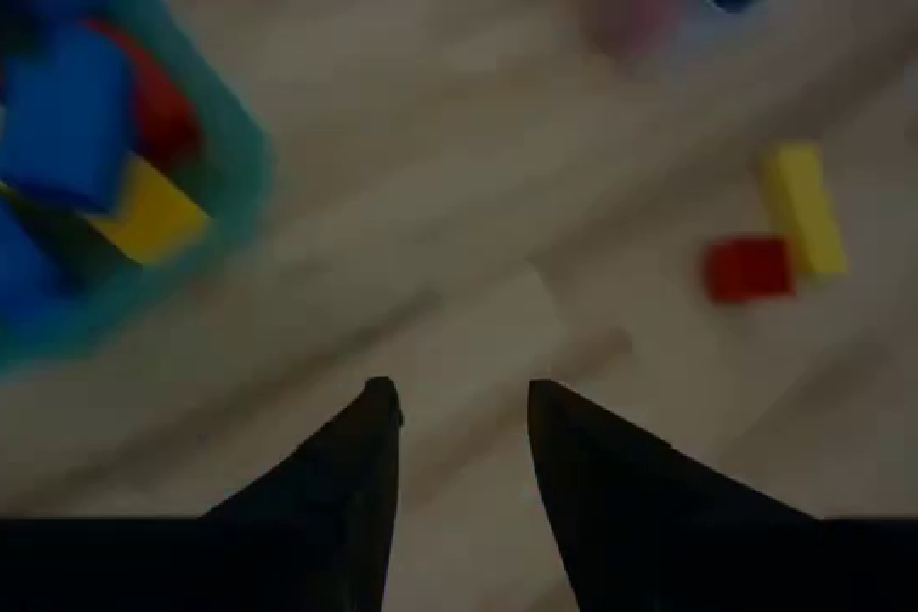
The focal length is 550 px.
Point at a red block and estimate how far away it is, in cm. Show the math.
Location: (748, 269)
Endpoints: (750, 237), (750, 300)
Apparent size = 300 - 237 = 63 px
True size: about 3.2 cm
Depth = focal length * true size / apparent size = 550 * 3.2 / 63 = 27.9 cm
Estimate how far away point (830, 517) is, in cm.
29.0
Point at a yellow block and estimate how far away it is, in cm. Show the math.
Location: (801, 203)
Endpoints: (785, 144), (820, 277)
Apparent size = sqrt((820 - 785)^2 + (277 - 144)^2) = 138 px
True size: about 7.5 cm
Depth = focal length * true size / apparent size = 550 * 7.5 / 138 = 29.9 cm
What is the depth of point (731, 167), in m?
0.31
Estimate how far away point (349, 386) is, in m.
0.25
